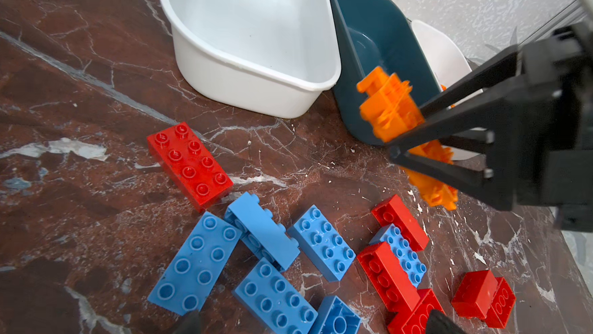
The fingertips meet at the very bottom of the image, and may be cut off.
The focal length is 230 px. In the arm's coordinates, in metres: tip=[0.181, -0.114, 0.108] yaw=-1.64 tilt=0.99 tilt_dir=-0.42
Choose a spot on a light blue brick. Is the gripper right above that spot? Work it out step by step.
Light blue brick: pixel (265, 293)
Where the gripper would land: (254, 318)
Error right in the picture ≈ 0.006 m
Error up in the picture ≈ 0.015 m
Picture right, in the arm's axes = (cos(yaw), sin(yaw)) = (cos(-1.64), sin(-1.64)) = (-0.069, -0.998)
Picture up, in the arm's axes = (-sin(yaw), cos(yaw)) = (0.998, -0.069)
Move = error right × picture right + error up × picture up = 0.006 × (-0.069, -0.998) + 0.015 × (0.998, -0.069) = (0.015, -0.007) m
Goal = tip + move = (0.181, -0.114) + (0.015, -0.007) = (0.196, -0.121) m
Distance to move = √(0.015² + (-0.007)²) = 0.017 m
Lined up (within 0.02 m)? 0.017 < 0.02, so yes
